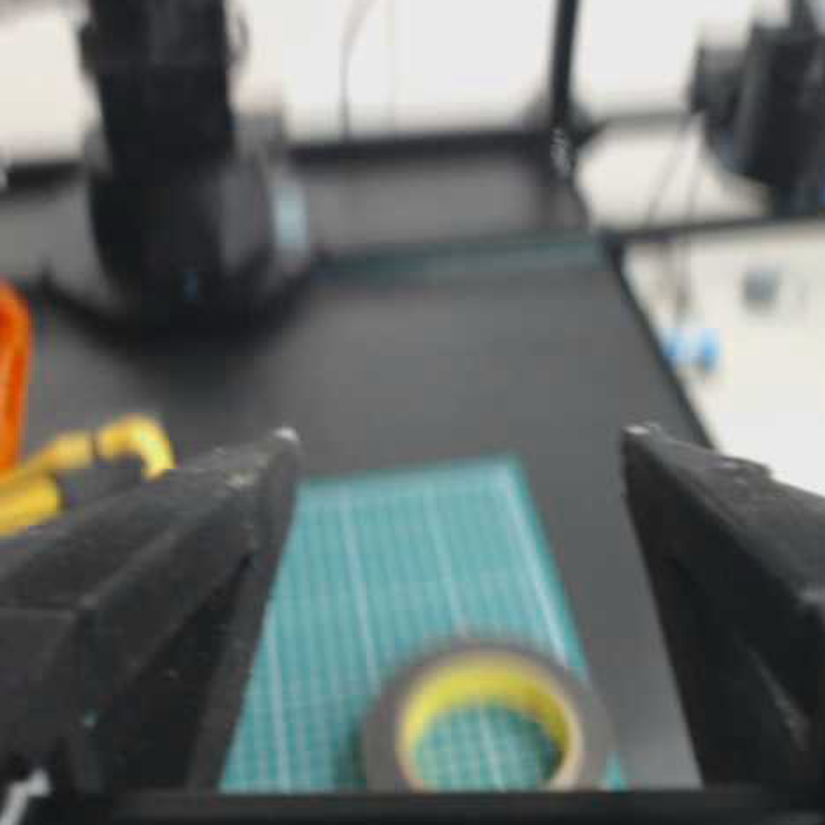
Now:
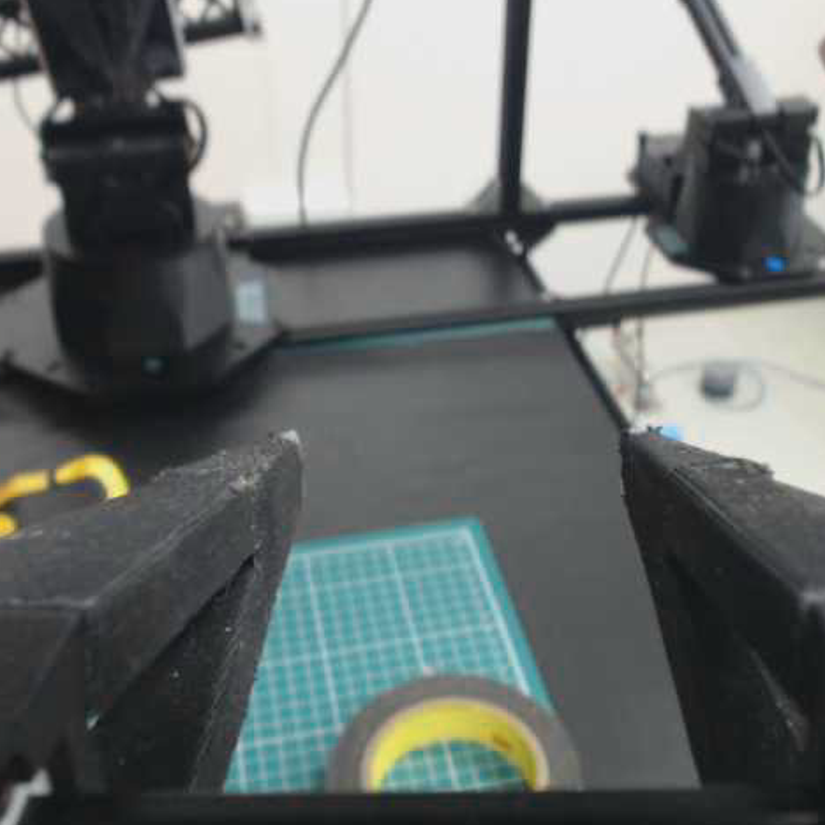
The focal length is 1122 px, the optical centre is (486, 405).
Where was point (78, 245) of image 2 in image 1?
[117, 162]
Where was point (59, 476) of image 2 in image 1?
[100, 443]
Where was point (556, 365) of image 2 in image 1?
[599, 297]
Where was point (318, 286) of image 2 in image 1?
[359, 205]
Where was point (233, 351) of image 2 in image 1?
[272, 277]
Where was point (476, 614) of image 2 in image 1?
[513, 569]
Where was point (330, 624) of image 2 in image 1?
[367, 576]
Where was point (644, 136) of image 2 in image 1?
[703, 50]
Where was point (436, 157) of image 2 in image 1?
[481, 48]
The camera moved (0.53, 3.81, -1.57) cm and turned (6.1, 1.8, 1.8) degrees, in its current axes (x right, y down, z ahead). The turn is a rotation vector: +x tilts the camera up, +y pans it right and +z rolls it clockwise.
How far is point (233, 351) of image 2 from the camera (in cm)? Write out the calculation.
Match in image 1: (272, 277)
Lens distortion: small
Corrected for the turn = (272, 277) rotated by (-6.1, -1.8, -1.8) degrees = (235, 404)
Disparity in y = 404 - 351 = 53 px
Pixels from centre = 404 - 405 = -1 px
Depth = (focal length * move down - pixels from centre * move ahead) / disparity = (1122 * 3.81 - (-1) * (-1.57)) / 53 = (4274.82 - 1.57) / 53 = 4273.25 / 53 = 80.6 cm
